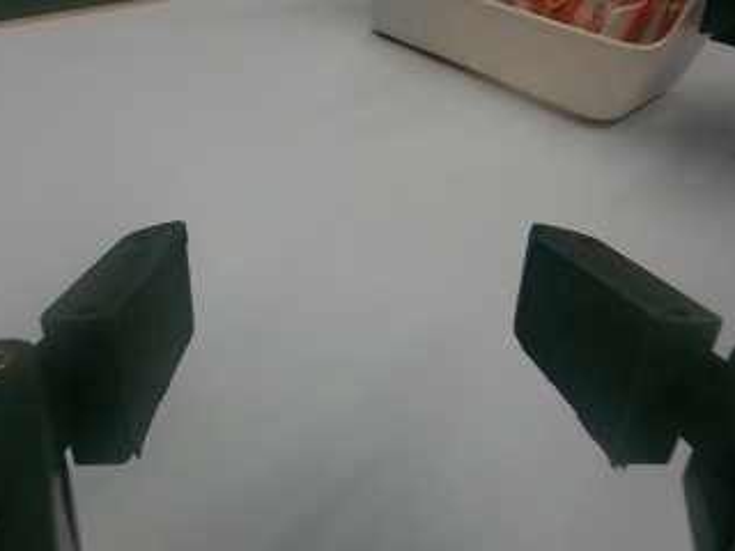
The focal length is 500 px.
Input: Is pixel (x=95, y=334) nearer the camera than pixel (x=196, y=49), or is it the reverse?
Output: pixel (x=95, y=334)
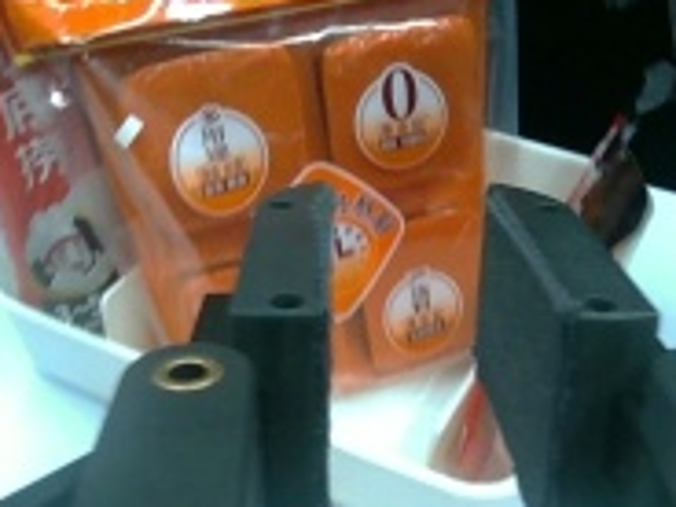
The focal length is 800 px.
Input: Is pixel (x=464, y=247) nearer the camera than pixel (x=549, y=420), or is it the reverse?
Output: pixel (x=549, y=420)
